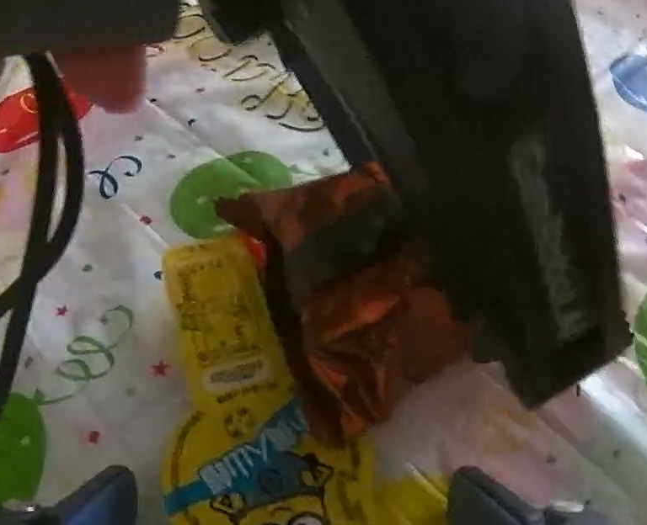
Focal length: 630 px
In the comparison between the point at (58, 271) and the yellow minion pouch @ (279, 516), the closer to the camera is the yellow minion pouch @ (279, 516).
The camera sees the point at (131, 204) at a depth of 8.2 inches.
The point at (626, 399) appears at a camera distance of 6.8 inches.
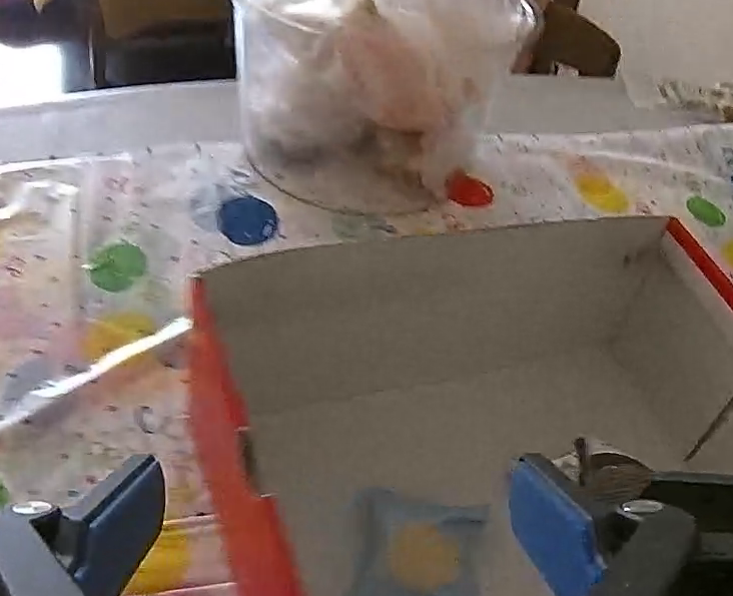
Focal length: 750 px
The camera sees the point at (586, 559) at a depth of 4.1 inches.
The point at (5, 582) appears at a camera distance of 3.0 inches.
